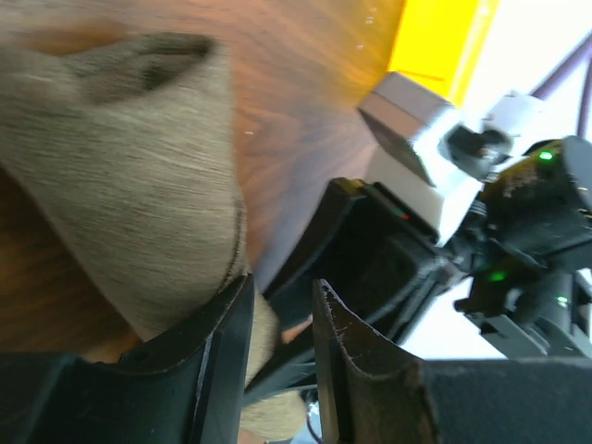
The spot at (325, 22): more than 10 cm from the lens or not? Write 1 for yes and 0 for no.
1
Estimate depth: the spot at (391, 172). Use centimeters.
Maybe 18.9 cm.
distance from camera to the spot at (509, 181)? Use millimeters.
The camera is 203 mm from the spot at (509, 181).
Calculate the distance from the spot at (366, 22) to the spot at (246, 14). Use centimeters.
14.1 cm or so.
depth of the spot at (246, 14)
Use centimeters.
It's 13.1 cm away.
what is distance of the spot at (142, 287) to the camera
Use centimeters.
Maybe 10.2 cm.
